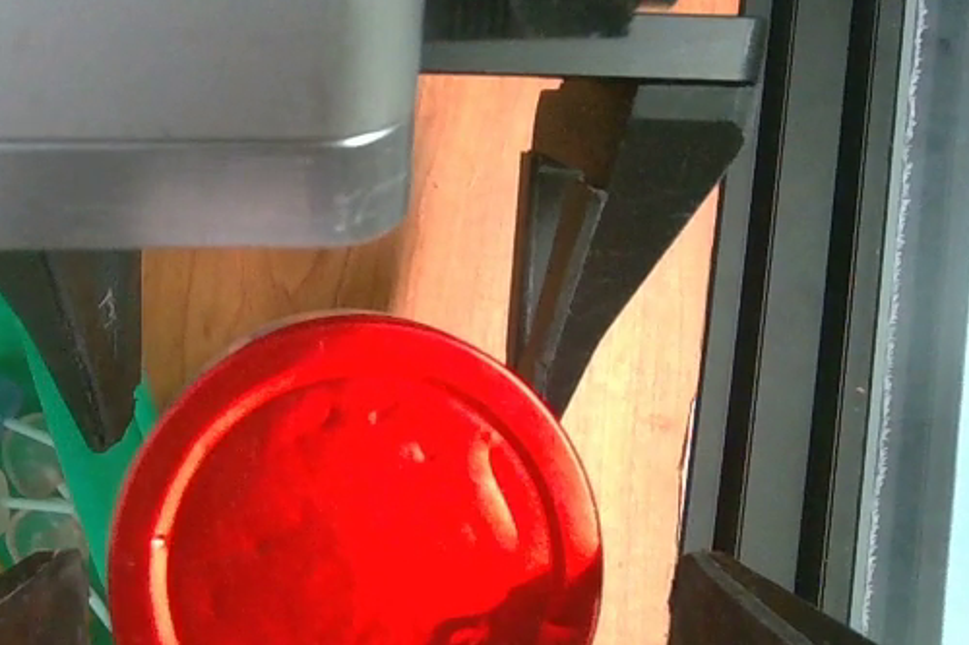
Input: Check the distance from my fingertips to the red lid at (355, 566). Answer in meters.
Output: roughly 0.006 m
